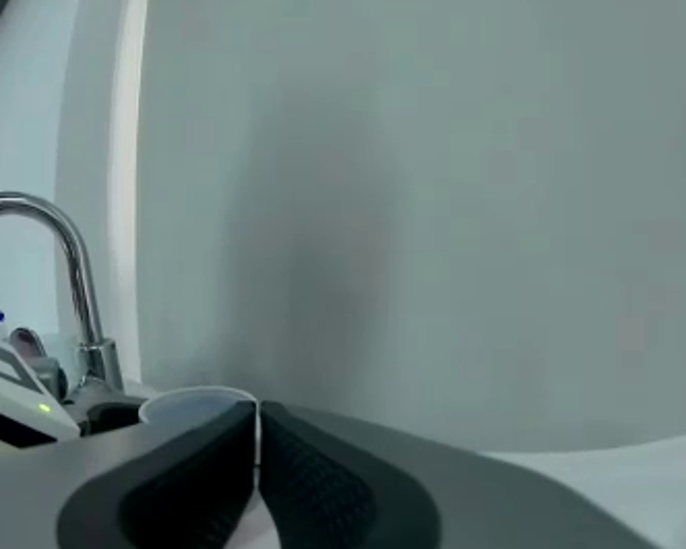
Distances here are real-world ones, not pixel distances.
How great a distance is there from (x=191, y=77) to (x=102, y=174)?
0.265 metres

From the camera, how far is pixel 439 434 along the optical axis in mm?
367

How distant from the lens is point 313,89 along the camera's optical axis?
0.393 m

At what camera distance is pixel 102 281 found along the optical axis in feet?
1.571

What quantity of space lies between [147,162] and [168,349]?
37.7cm

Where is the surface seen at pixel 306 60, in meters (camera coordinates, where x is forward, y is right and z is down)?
(0.393, -0.038, -0.309)

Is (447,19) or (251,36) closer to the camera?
(447,19)

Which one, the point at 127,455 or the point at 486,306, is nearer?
the point at 127,455

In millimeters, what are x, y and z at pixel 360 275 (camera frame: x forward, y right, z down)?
(389, 22, 1)

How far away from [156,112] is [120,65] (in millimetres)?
183

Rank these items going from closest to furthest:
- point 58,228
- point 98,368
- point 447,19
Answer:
point 58,228 < point 98,368 < point 447,19

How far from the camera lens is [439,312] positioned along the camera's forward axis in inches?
14.34

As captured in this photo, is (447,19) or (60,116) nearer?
(447,19)

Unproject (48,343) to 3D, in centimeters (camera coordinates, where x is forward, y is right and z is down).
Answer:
(38.4, -50.2, 13.6)

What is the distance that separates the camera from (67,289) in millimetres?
407

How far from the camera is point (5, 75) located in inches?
22.49

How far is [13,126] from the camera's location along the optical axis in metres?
0.484

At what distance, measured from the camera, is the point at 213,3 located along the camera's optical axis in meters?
0.441

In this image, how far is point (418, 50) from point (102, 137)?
59.1 cm

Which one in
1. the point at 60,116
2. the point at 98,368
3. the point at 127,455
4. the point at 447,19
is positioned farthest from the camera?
the point at 60,116

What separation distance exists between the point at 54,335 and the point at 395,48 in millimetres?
714

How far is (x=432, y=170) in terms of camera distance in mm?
357

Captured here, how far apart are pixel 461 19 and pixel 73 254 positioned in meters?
0.529
